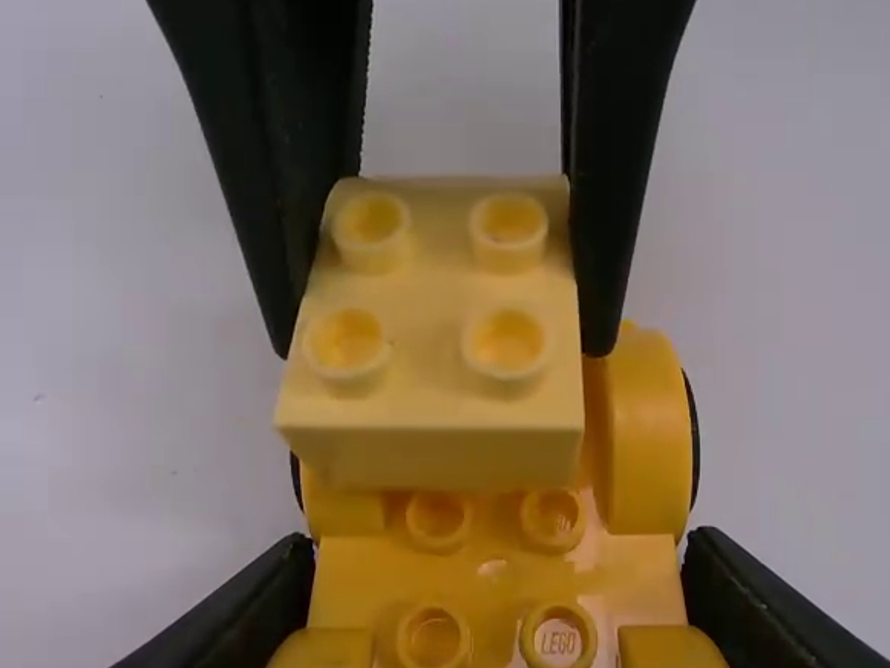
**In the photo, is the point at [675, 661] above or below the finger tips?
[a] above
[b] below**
b

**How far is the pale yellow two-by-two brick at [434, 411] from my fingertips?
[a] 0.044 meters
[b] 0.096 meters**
a

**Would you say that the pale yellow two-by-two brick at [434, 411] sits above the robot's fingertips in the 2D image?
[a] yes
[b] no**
a

